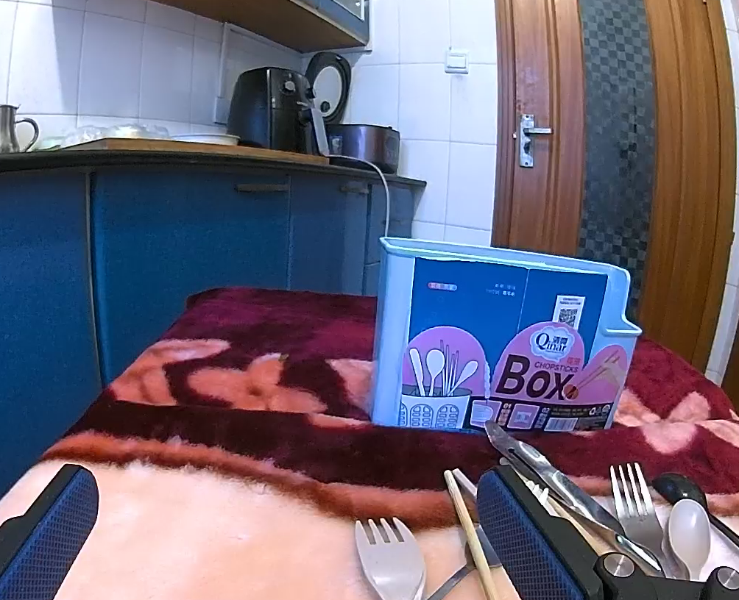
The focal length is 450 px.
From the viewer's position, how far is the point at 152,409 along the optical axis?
0.26m

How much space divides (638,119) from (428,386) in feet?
4.73

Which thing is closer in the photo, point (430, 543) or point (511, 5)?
point (430, 543)

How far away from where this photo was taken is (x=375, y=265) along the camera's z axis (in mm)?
1365

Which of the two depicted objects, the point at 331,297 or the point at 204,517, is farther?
the point at 331,297

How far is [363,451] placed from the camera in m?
0.24

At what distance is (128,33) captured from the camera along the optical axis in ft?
3.12

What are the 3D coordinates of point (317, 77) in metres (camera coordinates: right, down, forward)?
(-0.150, -0.765, 1.419)

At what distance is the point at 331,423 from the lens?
0.27 m

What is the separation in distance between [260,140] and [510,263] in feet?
3.42

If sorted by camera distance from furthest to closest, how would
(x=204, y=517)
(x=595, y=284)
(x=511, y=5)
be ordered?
(x=511, y=5)
(x=595, y=284)
(x=204, y=517)

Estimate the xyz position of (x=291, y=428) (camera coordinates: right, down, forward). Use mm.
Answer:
(-45, 76, 257)

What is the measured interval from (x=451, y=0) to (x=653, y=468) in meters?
1.67

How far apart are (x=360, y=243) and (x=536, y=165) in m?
0.66

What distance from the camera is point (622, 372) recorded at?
0.28 meters

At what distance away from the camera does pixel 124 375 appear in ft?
1.02

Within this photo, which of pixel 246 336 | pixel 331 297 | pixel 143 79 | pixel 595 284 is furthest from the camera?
pixel 143 79

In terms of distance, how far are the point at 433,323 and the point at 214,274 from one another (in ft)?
1.91

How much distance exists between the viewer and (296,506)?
0.19m

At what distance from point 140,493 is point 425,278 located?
0.18 m

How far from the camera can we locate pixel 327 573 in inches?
6.00

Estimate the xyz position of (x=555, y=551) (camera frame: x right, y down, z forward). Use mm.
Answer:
(38, 46, 73)

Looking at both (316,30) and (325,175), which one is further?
(316,30)
